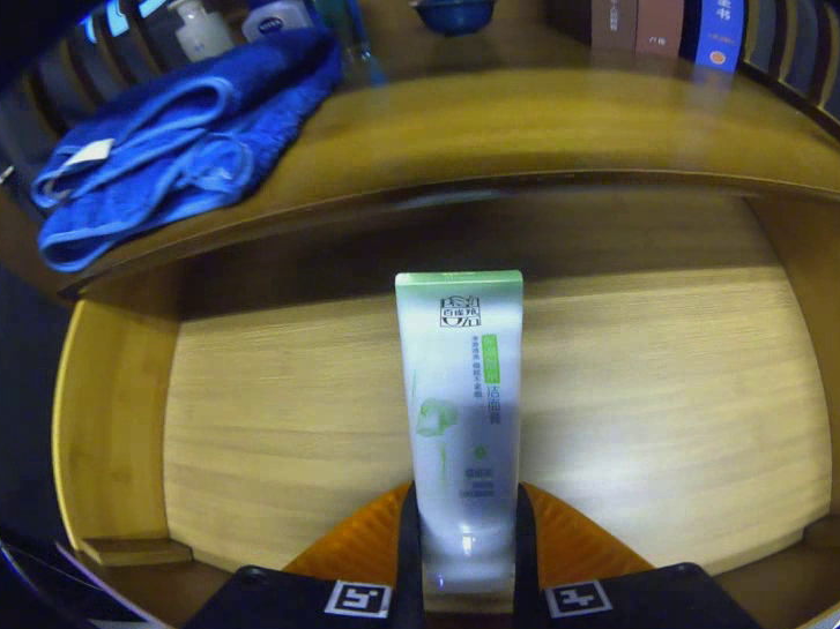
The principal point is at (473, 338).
What is the position of the white squeeze tube expressed in the camera frame? Axes: x forward, y left, z up. Answer in cm.
10.2, 0.3, 1.0
